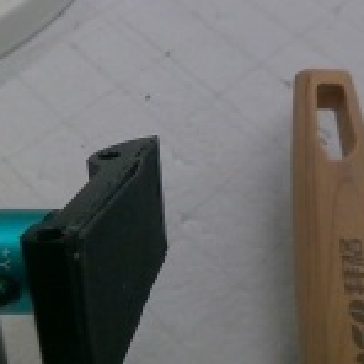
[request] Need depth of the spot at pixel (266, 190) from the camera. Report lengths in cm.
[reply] Its depth is about 14.7 centimetres.
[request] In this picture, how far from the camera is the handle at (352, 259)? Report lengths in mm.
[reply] 112 millimetres, roughly.
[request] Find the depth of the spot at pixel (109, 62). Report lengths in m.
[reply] Somewhere near 0.174 metres.
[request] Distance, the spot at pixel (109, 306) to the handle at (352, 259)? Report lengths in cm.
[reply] Estimated: 5.7 centimetres.
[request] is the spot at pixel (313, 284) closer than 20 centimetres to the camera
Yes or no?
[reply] Yes.
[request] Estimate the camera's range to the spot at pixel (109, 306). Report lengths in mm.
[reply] Roughly 79 millimetres from the viewpoint.
